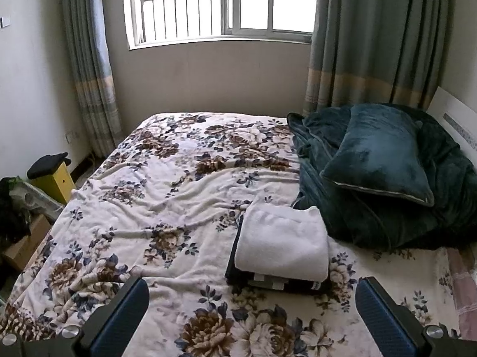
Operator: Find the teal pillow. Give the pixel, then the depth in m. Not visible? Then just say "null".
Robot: (380, 155), 0.777 m
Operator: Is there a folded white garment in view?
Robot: yes
